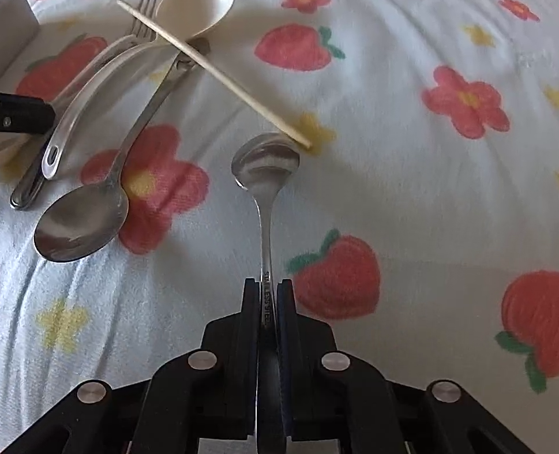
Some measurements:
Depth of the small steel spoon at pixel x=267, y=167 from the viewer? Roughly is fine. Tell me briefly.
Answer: About 148 millimeters.
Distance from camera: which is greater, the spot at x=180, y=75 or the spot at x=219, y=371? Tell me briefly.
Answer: The spot at x=180, y=75 is further away.
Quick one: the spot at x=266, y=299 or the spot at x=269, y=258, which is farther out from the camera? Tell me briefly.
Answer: My answer is the spot at x=269, y=258.
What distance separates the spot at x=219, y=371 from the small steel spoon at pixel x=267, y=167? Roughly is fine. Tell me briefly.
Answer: Looks like 91 millimeters.
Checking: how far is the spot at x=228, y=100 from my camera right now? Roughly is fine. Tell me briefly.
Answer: The depth is 178 millimeters.
